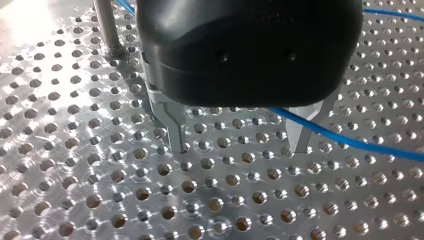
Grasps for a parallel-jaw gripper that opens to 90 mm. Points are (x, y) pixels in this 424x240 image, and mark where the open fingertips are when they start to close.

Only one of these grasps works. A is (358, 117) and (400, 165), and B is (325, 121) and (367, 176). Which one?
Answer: B

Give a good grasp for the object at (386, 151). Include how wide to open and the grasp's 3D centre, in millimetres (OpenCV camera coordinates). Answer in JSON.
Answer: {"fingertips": [[336, 130], [358, 166]], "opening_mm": 27, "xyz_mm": [84, 12, 196]}

